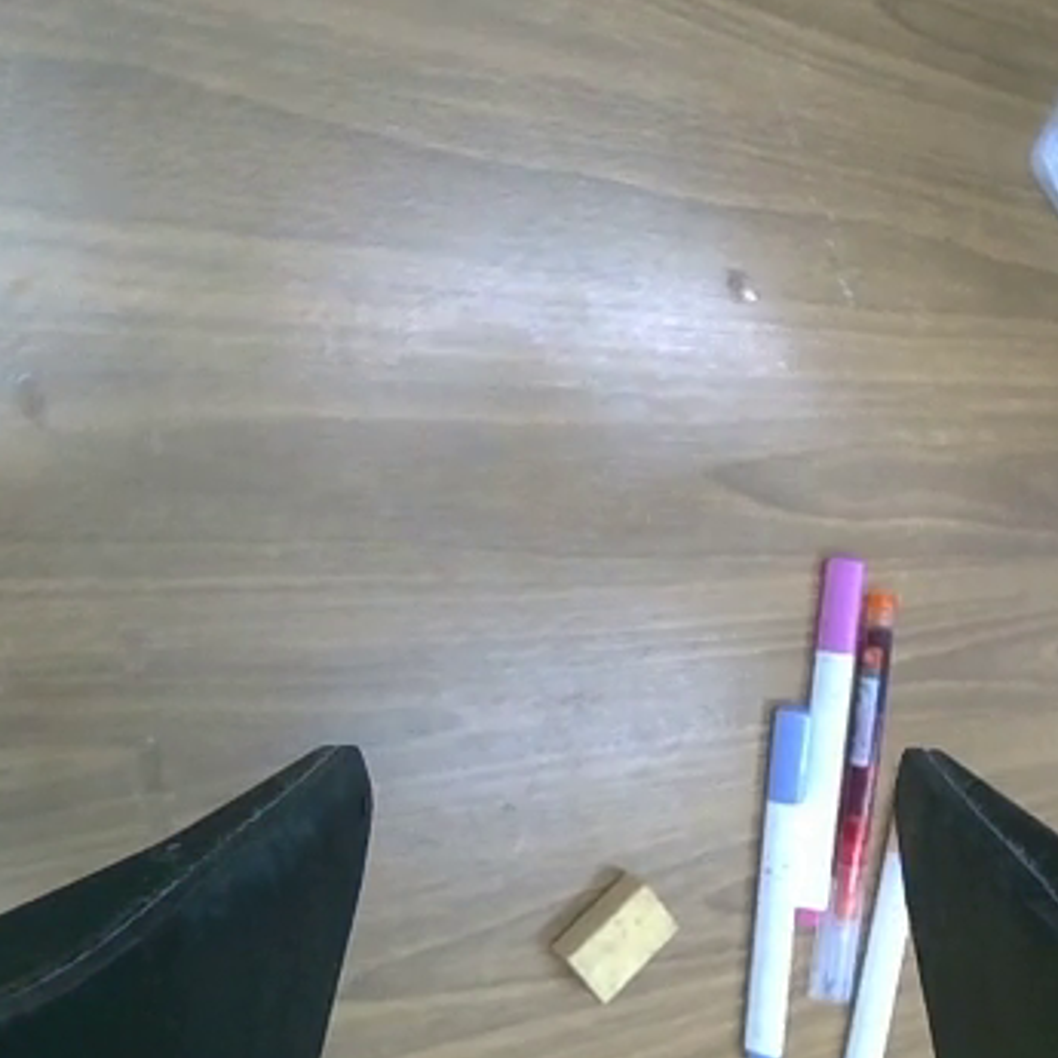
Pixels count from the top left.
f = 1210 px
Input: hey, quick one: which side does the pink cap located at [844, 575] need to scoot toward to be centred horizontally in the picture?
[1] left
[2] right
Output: 1
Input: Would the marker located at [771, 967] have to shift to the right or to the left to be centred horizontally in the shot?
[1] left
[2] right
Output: 1
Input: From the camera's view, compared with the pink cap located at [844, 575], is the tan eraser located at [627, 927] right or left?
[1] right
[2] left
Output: 2
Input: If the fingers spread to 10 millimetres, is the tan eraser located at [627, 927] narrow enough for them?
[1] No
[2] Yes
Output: 1
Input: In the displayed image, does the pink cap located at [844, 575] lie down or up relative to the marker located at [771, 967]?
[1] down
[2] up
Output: 2
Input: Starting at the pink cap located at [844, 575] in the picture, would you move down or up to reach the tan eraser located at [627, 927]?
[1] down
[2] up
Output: 1
